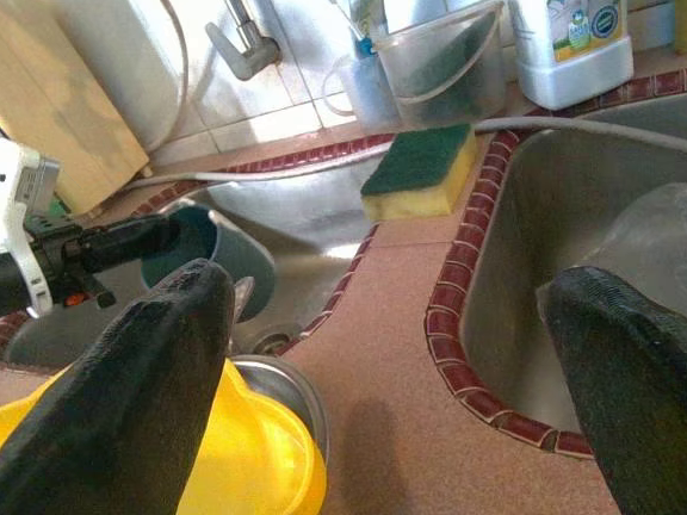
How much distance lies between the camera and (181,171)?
73.0 cm

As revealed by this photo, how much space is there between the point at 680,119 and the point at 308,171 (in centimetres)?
35.4

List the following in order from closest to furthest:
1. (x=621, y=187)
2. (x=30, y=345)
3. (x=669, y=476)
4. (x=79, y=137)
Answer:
(x=669, y=476) → (x=621, y=187) → (x=30, y=345) → (x=79, y=137)

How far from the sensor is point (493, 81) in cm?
40.7

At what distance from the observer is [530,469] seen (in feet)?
0.570

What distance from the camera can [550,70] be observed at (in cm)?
38.3

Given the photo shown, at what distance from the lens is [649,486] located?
0.068 meters

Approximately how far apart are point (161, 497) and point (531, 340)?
340 millimetres

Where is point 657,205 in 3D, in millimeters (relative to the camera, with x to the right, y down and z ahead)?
(232, -38, 350)

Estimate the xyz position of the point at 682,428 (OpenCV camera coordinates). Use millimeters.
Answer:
(44, 22, 61)

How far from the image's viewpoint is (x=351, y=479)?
0.201m

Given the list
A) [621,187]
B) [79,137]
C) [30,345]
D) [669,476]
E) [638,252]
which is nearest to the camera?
[669,476]

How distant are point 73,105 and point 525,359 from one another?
653mm

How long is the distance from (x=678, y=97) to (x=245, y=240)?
359mm

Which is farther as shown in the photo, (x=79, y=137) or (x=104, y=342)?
(x=79, y=137)

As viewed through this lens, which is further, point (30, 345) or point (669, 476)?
point (30, 345)

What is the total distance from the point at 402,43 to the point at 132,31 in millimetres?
434

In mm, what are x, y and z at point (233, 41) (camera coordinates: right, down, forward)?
(-137, -269, 599)

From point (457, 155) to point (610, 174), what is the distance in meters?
0.152

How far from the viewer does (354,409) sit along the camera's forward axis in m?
0.231

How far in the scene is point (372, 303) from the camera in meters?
0.292

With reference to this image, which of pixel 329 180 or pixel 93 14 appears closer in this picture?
pixel 329 180

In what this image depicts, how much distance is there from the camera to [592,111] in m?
0.395
